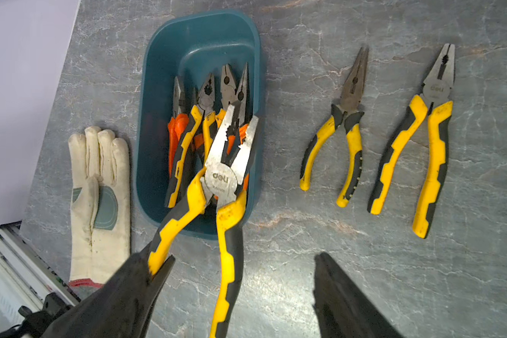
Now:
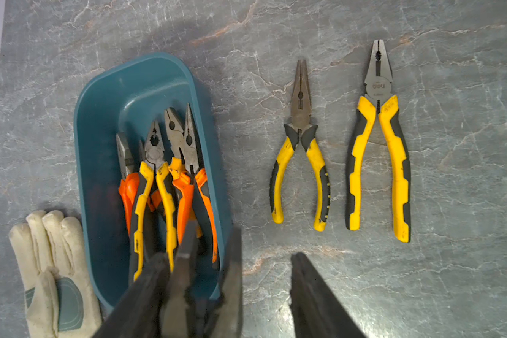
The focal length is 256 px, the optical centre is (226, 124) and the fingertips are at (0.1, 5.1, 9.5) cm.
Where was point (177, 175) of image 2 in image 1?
[222, 124]
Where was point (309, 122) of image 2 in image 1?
[357, 107]
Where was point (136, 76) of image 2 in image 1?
[204, 28]
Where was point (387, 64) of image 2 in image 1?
[452, 70]
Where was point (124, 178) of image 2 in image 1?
[174, 116]
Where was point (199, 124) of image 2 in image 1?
[256, 85]
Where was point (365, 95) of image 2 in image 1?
[420, 94]
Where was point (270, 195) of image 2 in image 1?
[302, 164]
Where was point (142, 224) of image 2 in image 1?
[184, 156]
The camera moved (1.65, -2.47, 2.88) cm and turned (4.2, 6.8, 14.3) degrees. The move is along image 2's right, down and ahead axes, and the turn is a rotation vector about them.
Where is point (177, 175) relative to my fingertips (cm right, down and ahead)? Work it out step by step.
Match in image 1: (222, 124)
Lens distortion: small, but non-square pixels can throw off triangulation
Depth ≈ 29.7 cm
Right of the camera ≈ -5.6 cm
Down from the camera ≈ 5.5 cm
From the fingertips = (right, down, depth) − fingertips = (-5.6, 5.5, 29.7) − (0.1, 5.1, 9.5) = (-5.7, 0.4, 20.2) cm
Between the fingers? no
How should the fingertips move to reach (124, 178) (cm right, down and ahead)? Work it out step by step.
Match in image 1: (174, 116)
Lens distortion: small, but non-square pixels can throw off triangulation
Depth ≈ 32.3 cm
Right of the camera ≈ -12.9 cm
Down from the camera ≈ 6.4 cm
From the fingertips = (right, down, depth) − fingertips = (-12.9, 6.4, 32.3) − (0.1, 5.1, 9.5) = (-13.0, 1.3, 22.8) cm
Between the fingers? no
